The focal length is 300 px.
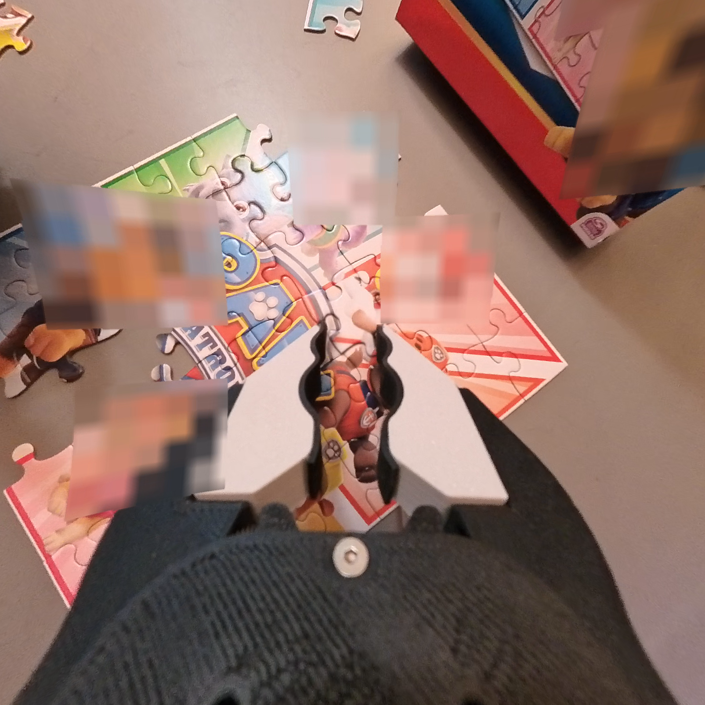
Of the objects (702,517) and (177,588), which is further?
(702,517)

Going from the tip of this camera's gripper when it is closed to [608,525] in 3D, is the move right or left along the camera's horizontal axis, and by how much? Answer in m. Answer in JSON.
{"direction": "right", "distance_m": 0.133}

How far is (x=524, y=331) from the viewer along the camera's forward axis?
0.17 m

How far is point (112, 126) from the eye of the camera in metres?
0.17

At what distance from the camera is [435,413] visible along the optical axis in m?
0.08

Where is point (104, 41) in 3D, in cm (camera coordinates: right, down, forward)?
(-14.8, -18.6, 17.7)

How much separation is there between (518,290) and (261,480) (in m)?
0.17

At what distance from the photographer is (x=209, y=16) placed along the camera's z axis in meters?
0.18

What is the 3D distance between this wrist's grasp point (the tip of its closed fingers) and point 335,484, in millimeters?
81

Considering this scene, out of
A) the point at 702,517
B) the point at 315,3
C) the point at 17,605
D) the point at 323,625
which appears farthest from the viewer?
the point at 315,3

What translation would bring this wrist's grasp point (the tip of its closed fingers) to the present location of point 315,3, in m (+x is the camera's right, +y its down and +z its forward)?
(-0.024, -0.211, 0.039)

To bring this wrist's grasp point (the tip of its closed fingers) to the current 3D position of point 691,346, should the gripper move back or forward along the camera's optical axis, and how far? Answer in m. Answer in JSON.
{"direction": "forward", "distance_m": 0.020}

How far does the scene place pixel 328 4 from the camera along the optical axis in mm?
192

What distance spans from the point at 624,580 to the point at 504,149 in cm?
24.9

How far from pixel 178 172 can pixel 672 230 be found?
0.986ft

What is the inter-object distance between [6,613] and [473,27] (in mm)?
354

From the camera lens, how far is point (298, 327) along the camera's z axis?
0.520 feet

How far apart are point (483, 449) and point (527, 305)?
13.0cm

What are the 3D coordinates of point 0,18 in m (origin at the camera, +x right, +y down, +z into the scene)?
(-0.207, -0.196, 0.174)

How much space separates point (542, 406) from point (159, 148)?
0.26 metres

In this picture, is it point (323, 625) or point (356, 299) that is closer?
point (323, 625)

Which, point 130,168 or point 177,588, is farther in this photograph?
point 130,168

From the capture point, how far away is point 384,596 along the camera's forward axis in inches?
1.78

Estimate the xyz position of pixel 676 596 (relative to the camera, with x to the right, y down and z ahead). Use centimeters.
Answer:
(16.4, 12.4, 15.0)

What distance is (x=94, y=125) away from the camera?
0.17 m

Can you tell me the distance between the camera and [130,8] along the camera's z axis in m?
0.18

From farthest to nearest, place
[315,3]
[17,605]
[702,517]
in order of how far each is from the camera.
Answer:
[315,3]
[702,517]
[17,605]
